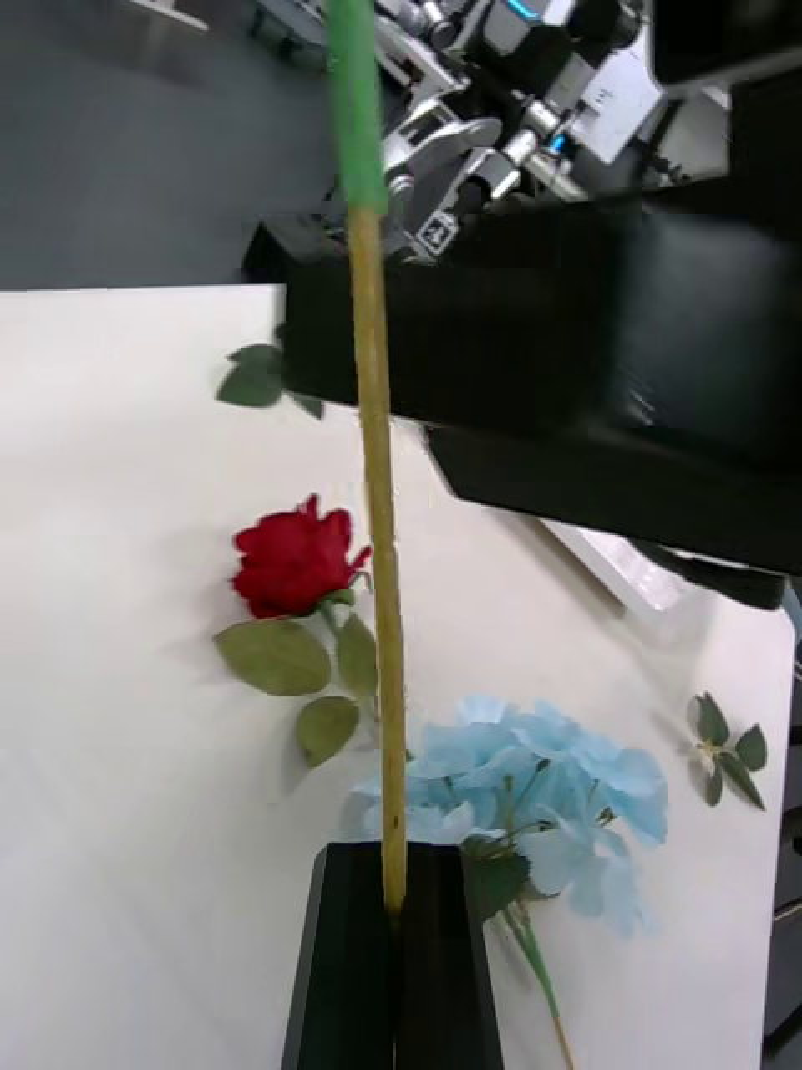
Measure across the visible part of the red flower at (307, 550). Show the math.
Physical size ≈ 8.3 cm
Edge pixels: (241, 594), (350, 524)
Size in pixels = √((350 − 241)² + (594 − 524)²) = 130 px
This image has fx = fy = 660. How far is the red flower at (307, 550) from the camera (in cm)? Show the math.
Depth = focal length × physical size ÷ size in pixels = 660 × 8.3 ÷ 130 = 42.1 cm
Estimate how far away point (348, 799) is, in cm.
36.7
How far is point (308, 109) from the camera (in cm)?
400.9
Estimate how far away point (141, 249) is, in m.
2.063
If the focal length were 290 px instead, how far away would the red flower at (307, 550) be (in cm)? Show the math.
Depth = focal length × physical size ÷ size in pixels = 290 × 8.3 ÷ 130 = 18.5 cm
